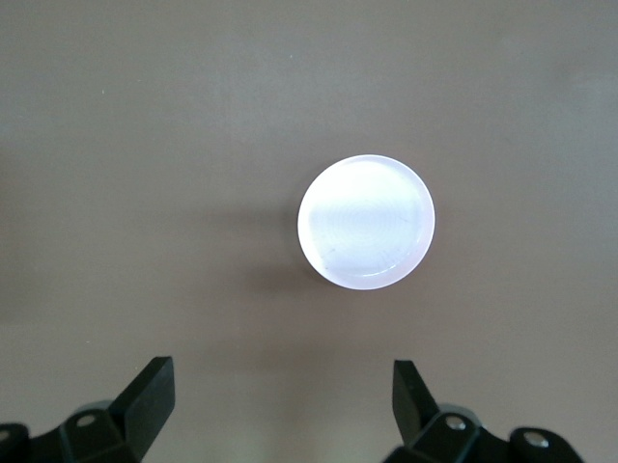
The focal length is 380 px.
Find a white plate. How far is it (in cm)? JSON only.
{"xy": [365, 214], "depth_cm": 50.9}
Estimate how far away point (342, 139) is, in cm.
49.0
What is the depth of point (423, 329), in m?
0.555
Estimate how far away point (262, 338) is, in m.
0.545
